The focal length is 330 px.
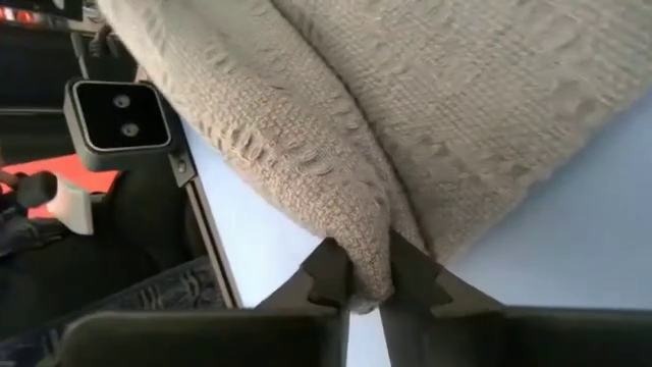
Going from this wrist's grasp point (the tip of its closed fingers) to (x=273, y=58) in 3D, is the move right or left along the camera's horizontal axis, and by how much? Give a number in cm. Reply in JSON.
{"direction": "left", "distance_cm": 3.0}

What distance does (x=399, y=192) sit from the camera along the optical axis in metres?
0.110

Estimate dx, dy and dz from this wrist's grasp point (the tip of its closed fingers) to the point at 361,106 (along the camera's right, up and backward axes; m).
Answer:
(0.002, 0.047, -0.009)

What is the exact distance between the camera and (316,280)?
0.068 m

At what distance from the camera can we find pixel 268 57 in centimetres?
11.9

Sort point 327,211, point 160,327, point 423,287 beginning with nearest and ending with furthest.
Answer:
point 160,327
point 423,287
point 327,211

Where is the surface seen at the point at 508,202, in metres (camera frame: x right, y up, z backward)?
(0.050, -0.005, -0.090)

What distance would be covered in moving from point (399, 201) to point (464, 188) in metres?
0.020

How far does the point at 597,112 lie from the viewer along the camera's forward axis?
0.244ft

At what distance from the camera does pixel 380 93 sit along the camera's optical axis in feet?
0.368

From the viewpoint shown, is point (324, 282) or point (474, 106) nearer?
point (324, 282)

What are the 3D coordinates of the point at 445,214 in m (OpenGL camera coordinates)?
(0.038, -0.009, -0.104)

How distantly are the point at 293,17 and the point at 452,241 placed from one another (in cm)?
10.1

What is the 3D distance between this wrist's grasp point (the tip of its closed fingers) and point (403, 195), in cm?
2.2

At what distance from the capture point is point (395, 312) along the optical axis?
8.1 cm

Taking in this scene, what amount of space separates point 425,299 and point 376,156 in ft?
0.185

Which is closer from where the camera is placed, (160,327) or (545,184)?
(160,327)

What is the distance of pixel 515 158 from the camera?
0.290 feet

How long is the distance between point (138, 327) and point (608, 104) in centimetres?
9.7

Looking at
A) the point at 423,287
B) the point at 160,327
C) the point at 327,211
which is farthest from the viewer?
the point at 327,211

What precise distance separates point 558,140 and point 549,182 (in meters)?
0.011

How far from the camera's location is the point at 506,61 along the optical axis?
88 millimetres

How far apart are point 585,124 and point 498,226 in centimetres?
3.3

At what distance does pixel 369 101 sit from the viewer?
0.115m

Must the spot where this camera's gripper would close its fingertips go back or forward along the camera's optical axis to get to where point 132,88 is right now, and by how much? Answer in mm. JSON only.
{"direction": "forward", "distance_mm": 103}

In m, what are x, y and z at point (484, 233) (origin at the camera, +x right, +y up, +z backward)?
(0.046, -0.014, -0.096)
